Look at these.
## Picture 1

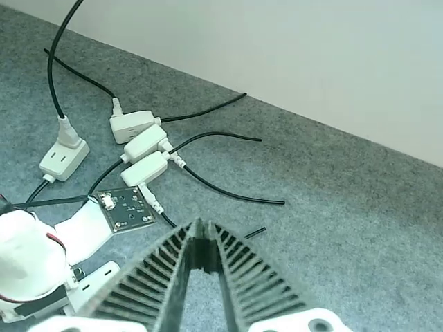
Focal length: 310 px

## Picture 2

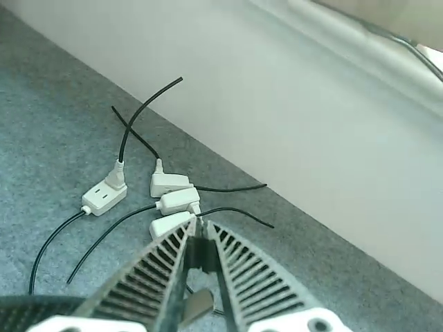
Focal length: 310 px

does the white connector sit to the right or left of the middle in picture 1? left
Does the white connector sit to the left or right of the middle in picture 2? left
